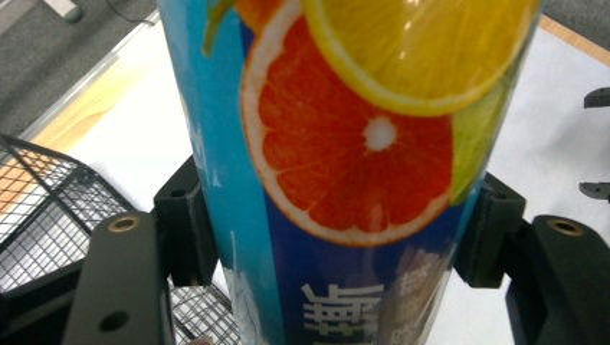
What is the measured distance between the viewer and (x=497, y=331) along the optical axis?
0.280 m

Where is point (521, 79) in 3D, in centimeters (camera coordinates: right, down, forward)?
(23.9, -10.3, 34.3)

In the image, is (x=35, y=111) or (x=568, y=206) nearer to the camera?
(x=568, y=206)

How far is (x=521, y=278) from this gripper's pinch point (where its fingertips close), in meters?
0.065

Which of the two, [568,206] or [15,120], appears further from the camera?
[15,120]

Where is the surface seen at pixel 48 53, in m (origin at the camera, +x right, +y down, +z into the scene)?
(-0.843, -0.390, 1.016)

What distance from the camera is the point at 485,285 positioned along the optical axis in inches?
3.27

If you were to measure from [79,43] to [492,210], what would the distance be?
1308 mm

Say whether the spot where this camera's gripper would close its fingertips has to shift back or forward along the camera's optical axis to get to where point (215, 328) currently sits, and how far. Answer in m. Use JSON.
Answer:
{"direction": "forward", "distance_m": 0.181}

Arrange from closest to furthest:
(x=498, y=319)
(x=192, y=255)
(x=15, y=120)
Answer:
(x=192, y=255) → (x=498, y=319) → (x=15, y=120)

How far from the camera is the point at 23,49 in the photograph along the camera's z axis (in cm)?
102.2

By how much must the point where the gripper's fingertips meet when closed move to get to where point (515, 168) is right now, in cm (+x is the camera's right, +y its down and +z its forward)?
(21.0, 0.1, 20.9)

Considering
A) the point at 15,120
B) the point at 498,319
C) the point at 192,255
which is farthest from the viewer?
the point at 15,120

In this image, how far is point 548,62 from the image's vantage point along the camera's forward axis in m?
0.347

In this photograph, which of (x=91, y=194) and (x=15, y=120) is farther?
(x=15, y=120)

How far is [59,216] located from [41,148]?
7.4 cm

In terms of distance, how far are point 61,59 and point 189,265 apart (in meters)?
1.267

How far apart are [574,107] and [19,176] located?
0.590 metres

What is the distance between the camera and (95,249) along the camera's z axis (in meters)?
0.064

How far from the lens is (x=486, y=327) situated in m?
0.281

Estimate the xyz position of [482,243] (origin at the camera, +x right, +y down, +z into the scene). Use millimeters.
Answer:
(45, 18, 79)

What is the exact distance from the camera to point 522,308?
6.9 centimetres

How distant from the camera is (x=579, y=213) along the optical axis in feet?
0.999

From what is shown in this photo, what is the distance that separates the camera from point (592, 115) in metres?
0.330

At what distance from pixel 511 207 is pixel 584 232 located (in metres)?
0.015

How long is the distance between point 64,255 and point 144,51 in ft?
0.785

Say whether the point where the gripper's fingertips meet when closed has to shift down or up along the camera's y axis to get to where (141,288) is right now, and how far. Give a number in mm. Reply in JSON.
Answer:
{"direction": "down", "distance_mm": 26}
